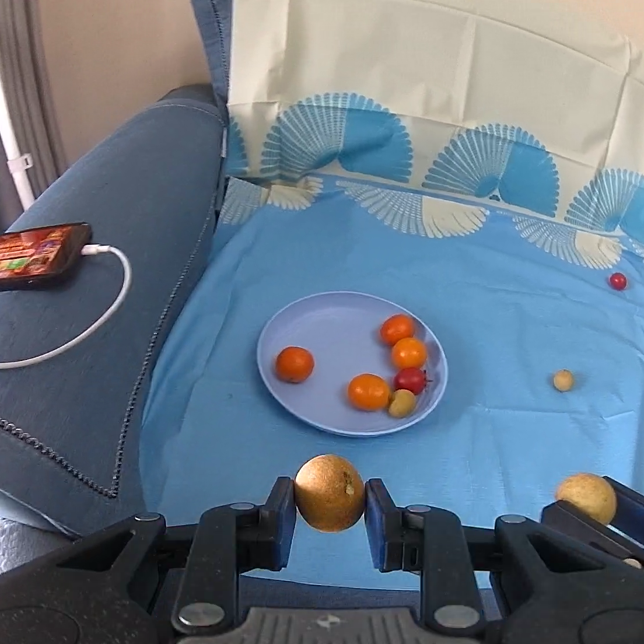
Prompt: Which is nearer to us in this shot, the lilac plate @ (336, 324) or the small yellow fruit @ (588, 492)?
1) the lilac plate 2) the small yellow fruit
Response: 2

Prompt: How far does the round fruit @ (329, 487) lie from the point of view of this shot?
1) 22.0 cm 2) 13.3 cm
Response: 2

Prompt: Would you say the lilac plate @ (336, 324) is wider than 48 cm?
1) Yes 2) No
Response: 2

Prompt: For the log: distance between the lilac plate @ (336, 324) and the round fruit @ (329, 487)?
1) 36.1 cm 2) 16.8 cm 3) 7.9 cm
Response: 1

